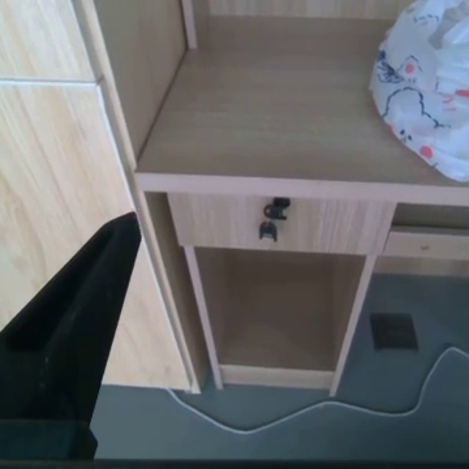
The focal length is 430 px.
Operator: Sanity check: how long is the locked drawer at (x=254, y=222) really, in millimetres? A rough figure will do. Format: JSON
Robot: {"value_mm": 272}
